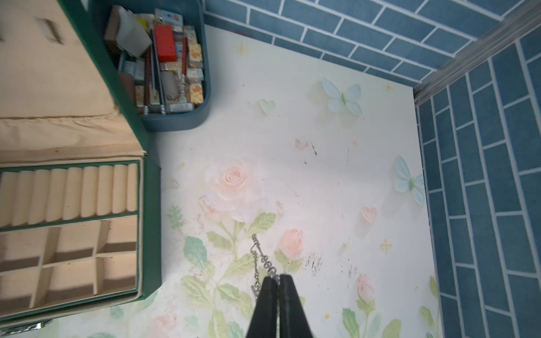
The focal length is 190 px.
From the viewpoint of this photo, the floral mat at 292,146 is 0.392 metres away.
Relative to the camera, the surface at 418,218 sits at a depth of 0.425 metres.
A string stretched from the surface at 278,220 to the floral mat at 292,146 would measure 0.142 metres.
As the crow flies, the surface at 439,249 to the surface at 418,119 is 0.341 metres.
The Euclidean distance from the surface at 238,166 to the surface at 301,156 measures 0.131 metres.
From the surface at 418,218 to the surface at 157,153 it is 0.545 metres.
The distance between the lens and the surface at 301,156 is 0.391 metres.
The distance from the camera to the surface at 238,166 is 0.354 metres.
